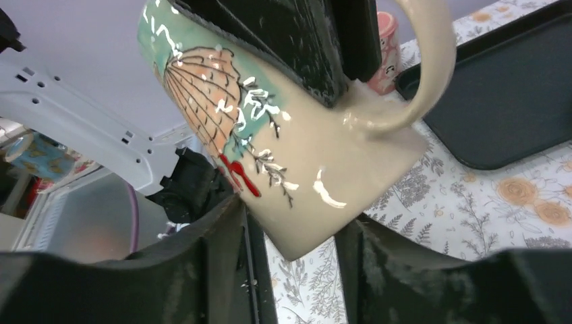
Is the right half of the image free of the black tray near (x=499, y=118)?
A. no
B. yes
A
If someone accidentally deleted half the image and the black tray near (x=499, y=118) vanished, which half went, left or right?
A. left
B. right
B
